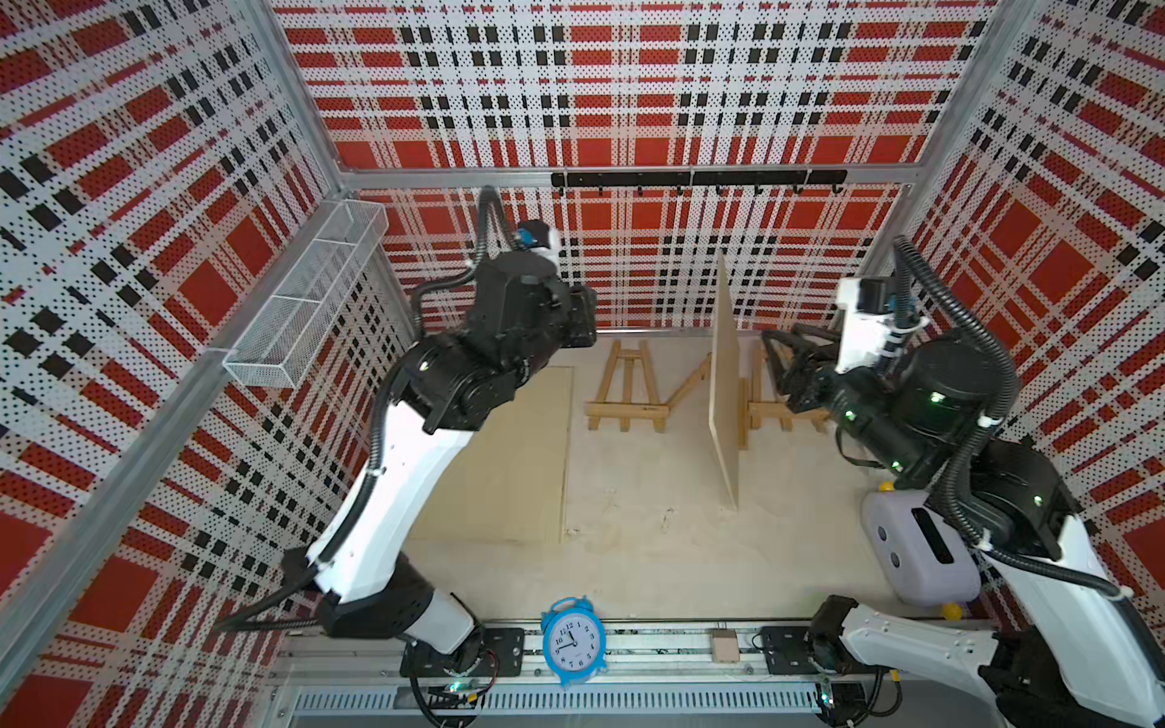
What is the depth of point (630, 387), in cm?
112.2
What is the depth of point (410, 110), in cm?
82.8
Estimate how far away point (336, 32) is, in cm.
73.7
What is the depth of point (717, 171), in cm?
91.3
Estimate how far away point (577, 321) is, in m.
0.506
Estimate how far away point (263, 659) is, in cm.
71.8
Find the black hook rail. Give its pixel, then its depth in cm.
(718, 179), 90.2 cm
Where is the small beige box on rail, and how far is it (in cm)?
(726, 648), 74.9 cm
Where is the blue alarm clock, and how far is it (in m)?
(574, 643), 0.735 m
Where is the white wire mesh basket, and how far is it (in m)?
(289, 333), 0.719 m
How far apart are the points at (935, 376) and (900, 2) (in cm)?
74.4
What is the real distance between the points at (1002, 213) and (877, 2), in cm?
40.2
